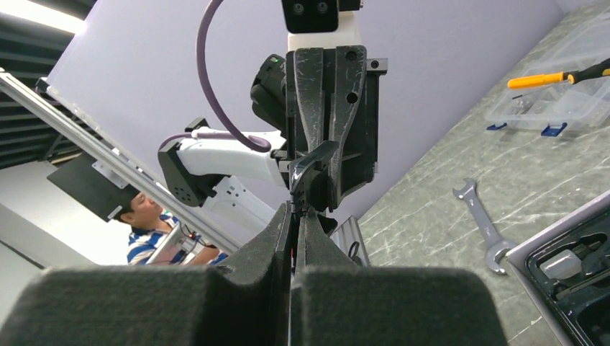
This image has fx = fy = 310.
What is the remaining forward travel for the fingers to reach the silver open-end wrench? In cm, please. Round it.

11 cm ahead.

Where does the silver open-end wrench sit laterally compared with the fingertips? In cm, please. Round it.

Probably 26 cm to the right.

